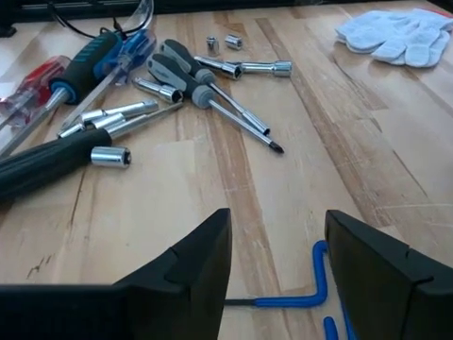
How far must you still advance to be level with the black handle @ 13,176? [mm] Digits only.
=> 102
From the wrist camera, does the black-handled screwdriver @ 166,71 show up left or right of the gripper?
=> left
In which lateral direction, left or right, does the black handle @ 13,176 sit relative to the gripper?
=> left
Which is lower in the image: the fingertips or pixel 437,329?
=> pixel 437,329
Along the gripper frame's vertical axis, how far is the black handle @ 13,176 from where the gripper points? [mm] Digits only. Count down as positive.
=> 23
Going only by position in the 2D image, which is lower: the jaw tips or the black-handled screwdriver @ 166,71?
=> the jaw tips
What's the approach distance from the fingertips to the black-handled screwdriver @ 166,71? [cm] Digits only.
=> 24.3
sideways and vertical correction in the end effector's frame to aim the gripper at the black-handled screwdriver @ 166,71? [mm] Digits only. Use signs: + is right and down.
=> -101, -41
